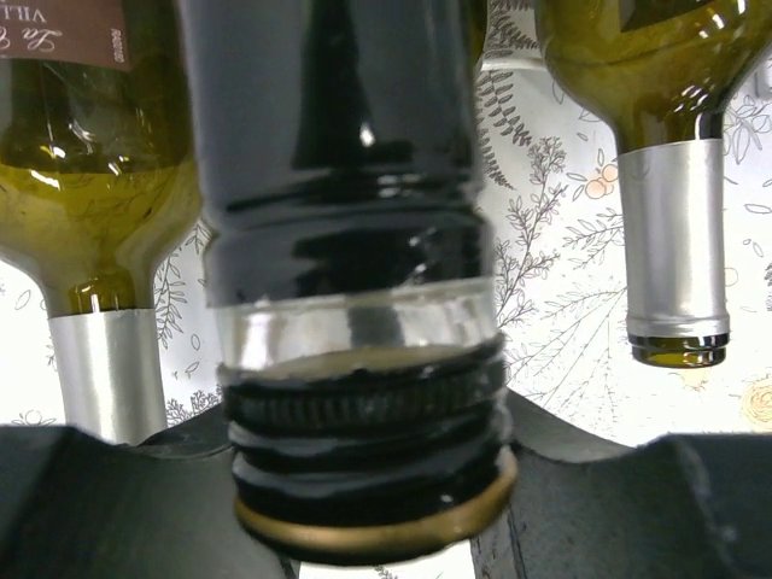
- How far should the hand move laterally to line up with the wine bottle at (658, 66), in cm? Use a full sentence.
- Lining my fingers up with the wine bottle at (658, 66) takes a sideways move of 7.9 centimeters right.
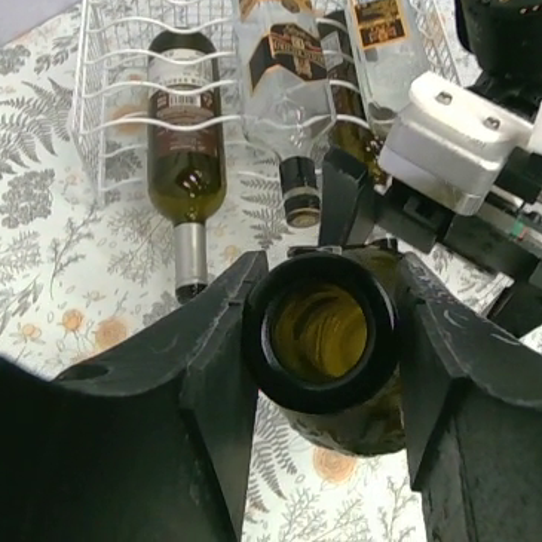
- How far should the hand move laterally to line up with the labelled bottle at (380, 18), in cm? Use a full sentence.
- Lining my fingers up with the labelled bottle at (380, 18) takes a sideways move of 4.2 centimeters right.
